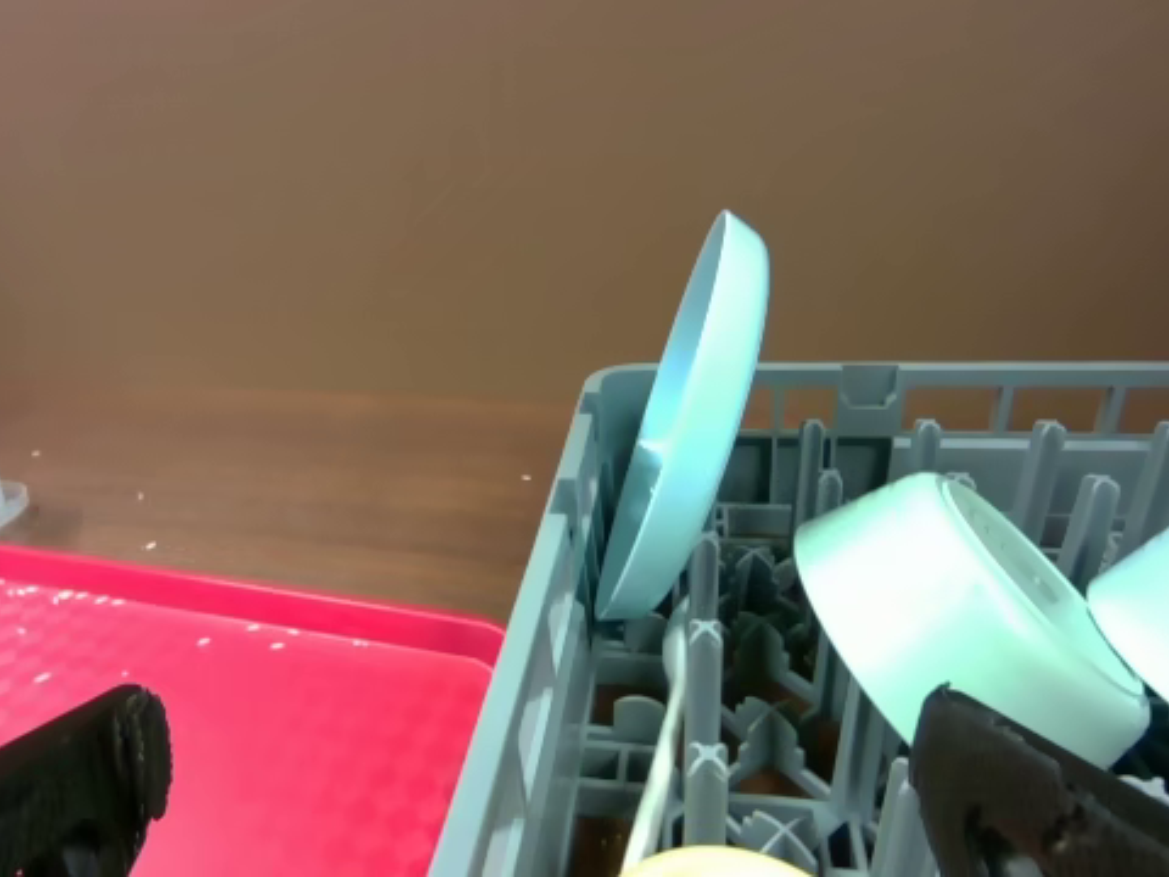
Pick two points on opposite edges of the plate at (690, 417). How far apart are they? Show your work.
Actual size ≈ 15.6 cm
Opposite edges: (628, 618), (752, 227)
Size in pixels = sqrt((752 - 628)^2 + (618 - 227)^2) = 410 px
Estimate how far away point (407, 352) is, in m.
0.684
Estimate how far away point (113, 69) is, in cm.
64.3
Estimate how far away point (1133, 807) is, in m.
0.065
